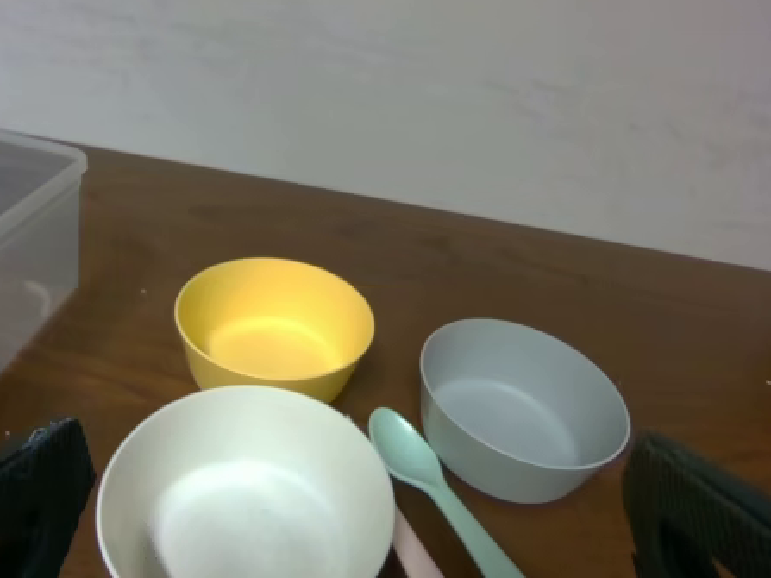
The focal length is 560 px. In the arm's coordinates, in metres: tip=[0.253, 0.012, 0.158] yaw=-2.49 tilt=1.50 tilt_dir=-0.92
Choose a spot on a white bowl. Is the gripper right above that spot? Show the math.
White bowl: at (247, 492)
Going straight down, the gripper lands: below the image
Gap right in the image ≈ -0.031 m
Gap up in the image ≈ 0.122 m
Image right, in the arm's axes = (cos(yaw), sin(yaw)) = (cos(-2.49), sin(-2.49)) = (-0.795, -0.606)
Image up, in the arm's axes = (-sin(yaw), cos(yaw)) = (0.606, -0.795)
Move = gap right × image right + gap up × image up = -0.031 × (-0.795, -0.606) + 0.122 × (0.606, -0.795) = (0.099, -0.078) m
Goal = tip + move = (0.253, 0.012) + (0.099, -0.078) = (0.352, -0.066) m
Distance to move = √(0.099² + (-0.078)²) = 0.126 m
Lined up (within 0.02 m)? 0.126 ≥ 0.02, so no
